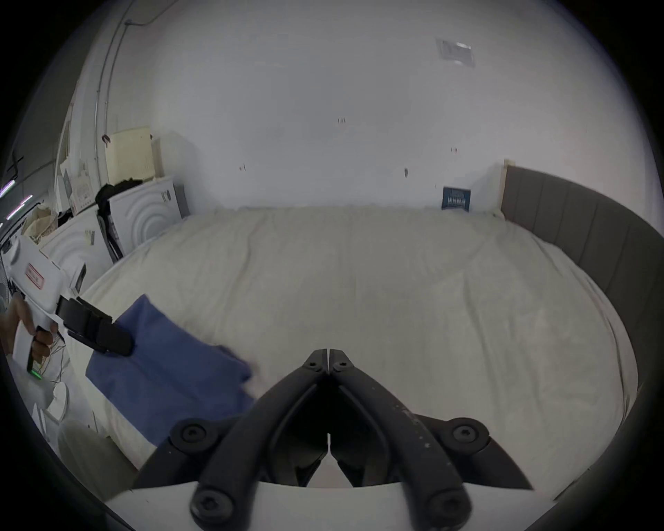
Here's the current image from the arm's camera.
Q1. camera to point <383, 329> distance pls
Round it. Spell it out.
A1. Twelve inches.

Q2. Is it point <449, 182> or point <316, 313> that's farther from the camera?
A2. Point <449, 182>.

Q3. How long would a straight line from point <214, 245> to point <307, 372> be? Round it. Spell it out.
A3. Twenty-seven inches.

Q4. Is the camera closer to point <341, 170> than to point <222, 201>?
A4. Yes.

